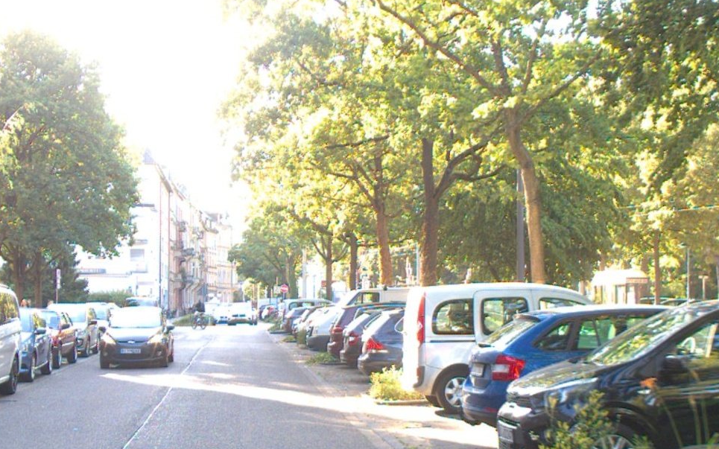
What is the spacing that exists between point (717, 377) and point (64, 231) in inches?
1791

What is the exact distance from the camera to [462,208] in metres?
50.8

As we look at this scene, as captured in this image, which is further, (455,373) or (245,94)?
(245,94)

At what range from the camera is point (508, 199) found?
47.2 metres

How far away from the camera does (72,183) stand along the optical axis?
54803mm

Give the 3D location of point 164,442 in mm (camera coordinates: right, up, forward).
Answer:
(-2200, -2348, 13361)

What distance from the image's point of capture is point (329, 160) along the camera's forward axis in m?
37.5

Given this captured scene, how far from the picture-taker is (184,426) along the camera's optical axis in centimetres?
1523

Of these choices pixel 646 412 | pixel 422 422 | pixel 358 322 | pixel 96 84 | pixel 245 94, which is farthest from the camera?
pixel 96 84

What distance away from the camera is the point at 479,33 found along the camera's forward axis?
23.6 m

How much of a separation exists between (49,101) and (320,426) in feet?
134

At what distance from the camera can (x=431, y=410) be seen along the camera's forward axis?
17.9 metres

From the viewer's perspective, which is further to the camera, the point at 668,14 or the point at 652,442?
the point at 668,14

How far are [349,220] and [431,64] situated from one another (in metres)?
23.2

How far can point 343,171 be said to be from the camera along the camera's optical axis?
144 ft

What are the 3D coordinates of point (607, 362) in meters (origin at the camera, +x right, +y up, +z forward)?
(2.03, -1.09, 9.97)

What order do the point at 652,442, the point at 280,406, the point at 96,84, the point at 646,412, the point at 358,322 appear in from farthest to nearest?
the point at 96,84
the point at 358,322
the point at 280,406
the point at 646,412
the point at 652,442

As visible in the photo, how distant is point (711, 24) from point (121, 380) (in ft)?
43.0

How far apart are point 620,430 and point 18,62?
171ft

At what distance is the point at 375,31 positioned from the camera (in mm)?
23806

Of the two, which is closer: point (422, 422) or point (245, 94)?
point (422, 422)

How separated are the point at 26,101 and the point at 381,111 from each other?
30616mm

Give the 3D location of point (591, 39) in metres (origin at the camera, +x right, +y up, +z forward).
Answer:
(3.38, 2.56, 18.04)
